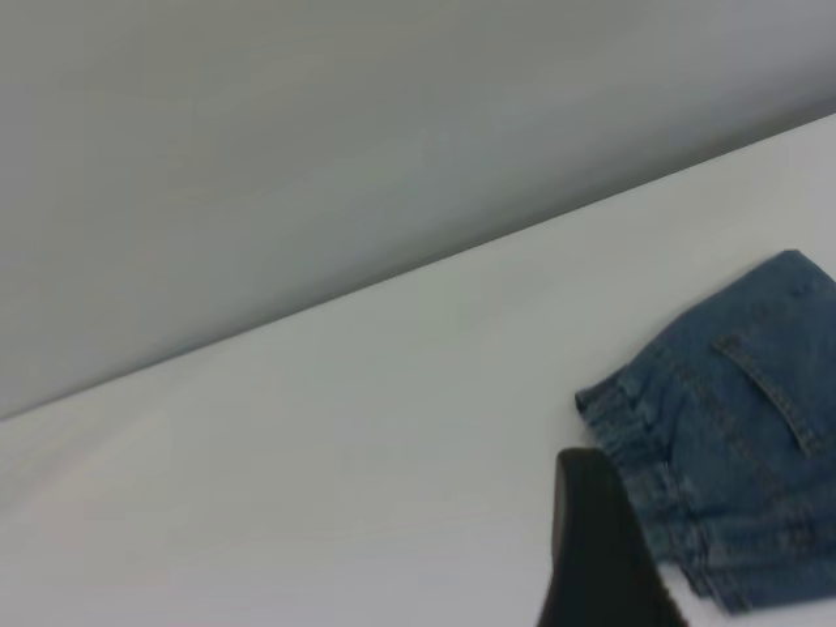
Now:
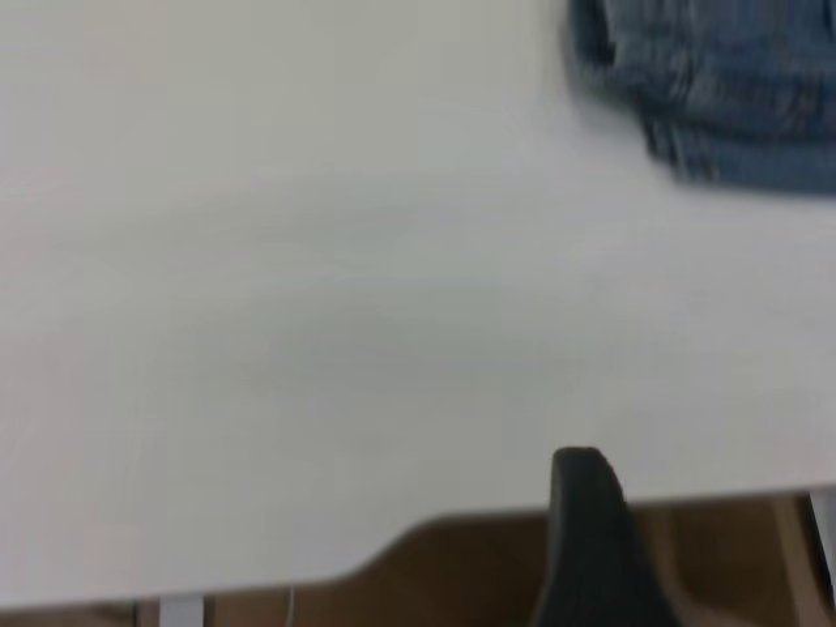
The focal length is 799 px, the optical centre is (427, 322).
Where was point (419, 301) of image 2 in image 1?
out of view
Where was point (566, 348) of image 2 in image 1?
out of view
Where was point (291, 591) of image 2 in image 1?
out of view
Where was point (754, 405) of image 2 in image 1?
out of view
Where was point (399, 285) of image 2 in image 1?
out of view
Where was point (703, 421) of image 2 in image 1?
out of view
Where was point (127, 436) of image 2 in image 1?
out of view
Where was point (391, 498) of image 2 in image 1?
out of view
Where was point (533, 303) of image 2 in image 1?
out of view
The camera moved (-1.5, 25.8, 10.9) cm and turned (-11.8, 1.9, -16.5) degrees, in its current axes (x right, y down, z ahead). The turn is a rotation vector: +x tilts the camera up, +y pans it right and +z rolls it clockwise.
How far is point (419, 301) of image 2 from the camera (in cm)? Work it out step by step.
Match in image 1: out of view, so can't triangulate
Depth by eye: about 41.1 cm
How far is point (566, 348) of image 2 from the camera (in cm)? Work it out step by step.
Match in image 1: out of view, so can't triangulate
Depth by eye: about 39.5 cm
